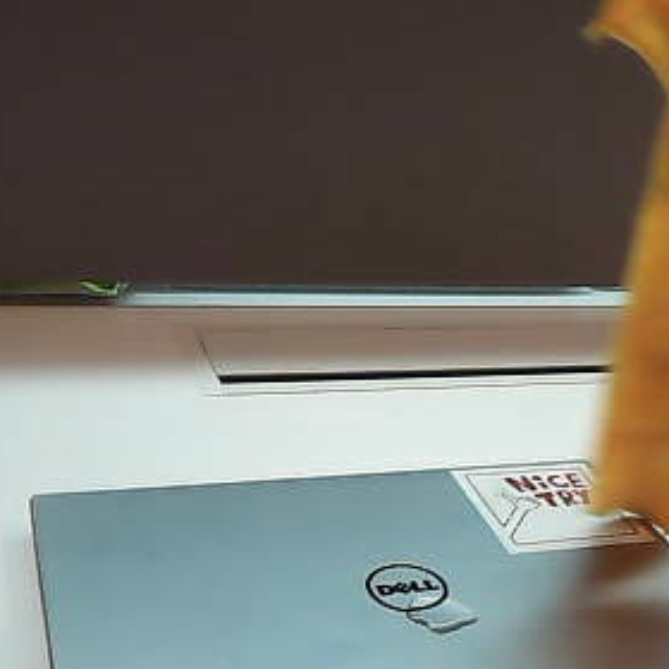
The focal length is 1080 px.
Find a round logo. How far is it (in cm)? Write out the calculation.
Pixel: (404, 588)
Endpoints: (366, 588), (447, 588)
Span in pixels = 447 - 366 = 81 px
Actual span: about 4.0 cm
Depth = focal length * actual span / span in pixels = 1080 * 4.0 / 81 = 53.3 cm
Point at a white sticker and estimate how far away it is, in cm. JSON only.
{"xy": [534, 507], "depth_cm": 61.4}
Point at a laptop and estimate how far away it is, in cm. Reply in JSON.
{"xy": [283, 651], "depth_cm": 47.2}
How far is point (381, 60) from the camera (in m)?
0.77
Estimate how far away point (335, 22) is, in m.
0.75
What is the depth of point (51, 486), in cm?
59.3
